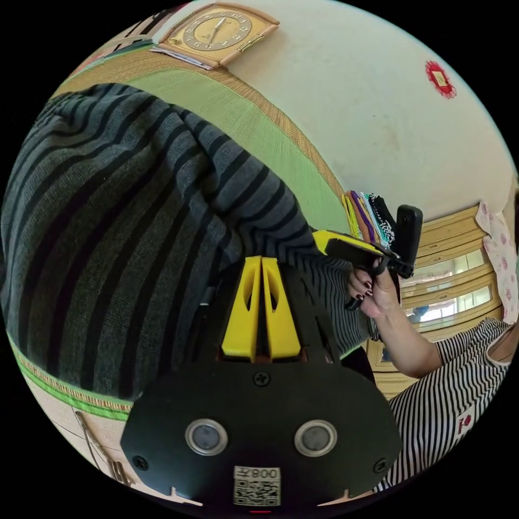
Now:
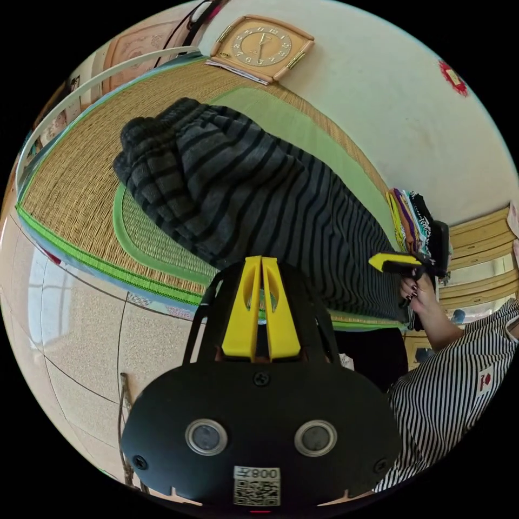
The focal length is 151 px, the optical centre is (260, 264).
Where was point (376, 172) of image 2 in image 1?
[332, 173]
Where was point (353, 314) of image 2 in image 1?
hidden
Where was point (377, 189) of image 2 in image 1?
[331, 191]
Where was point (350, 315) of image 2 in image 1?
hidden
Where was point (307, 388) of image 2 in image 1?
on the gripper
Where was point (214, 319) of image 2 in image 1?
on the gripper
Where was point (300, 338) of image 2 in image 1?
on the gripper
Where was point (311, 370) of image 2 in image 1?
on the gripper
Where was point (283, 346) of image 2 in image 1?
on the gripper
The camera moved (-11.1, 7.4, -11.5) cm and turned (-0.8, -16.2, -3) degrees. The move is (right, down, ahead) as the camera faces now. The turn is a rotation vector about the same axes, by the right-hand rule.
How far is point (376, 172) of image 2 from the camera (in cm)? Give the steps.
Match in image 1: (332, 173)
Lens distortion: too large to triangulate
Depth ≈ 79.0 cm
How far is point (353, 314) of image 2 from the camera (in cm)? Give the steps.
Match in image 1: hidden, so can't triangulate
Depth ≈ 31.6 cm
